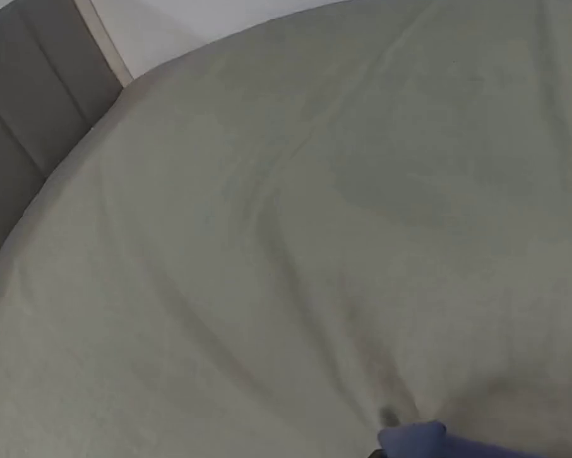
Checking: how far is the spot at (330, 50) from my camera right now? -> 377 millimetres
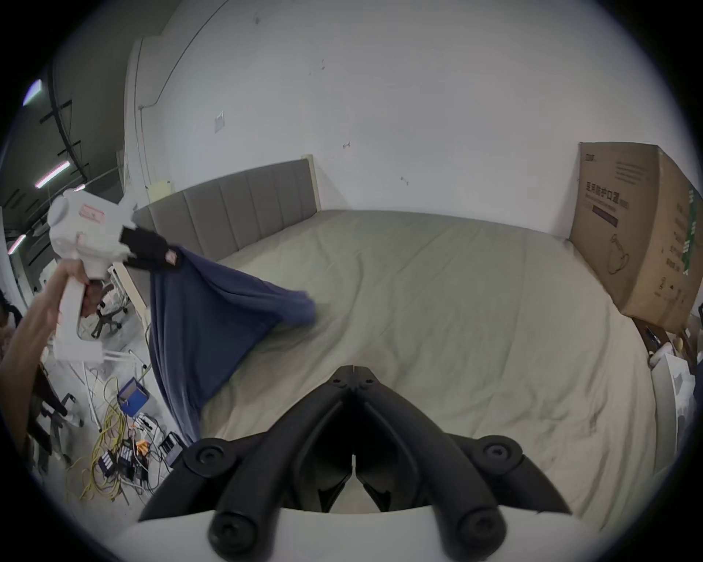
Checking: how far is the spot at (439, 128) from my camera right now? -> 780 millimetres
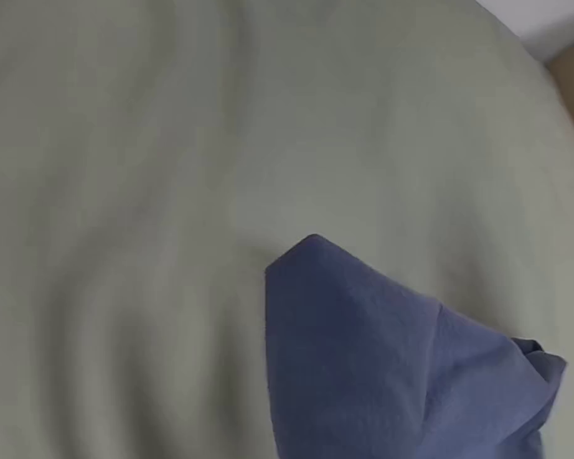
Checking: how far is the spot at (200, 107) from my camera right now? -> 207 millimetres
